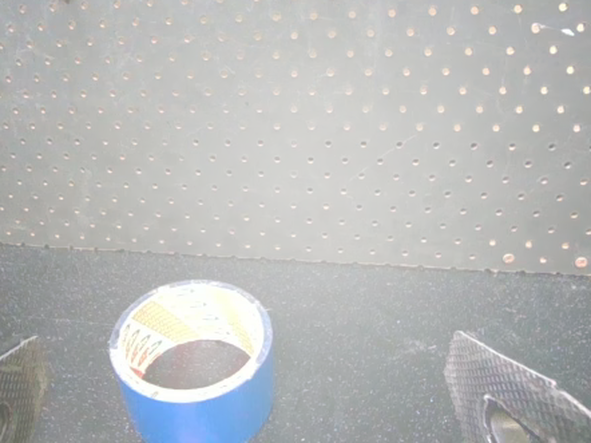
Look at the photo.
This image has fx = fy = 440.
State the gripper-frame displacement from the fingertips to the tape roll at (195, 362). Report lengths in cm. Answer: 3.6 centimeters to the left, 15.4 centimeters down, 13.3 centimeters forward.
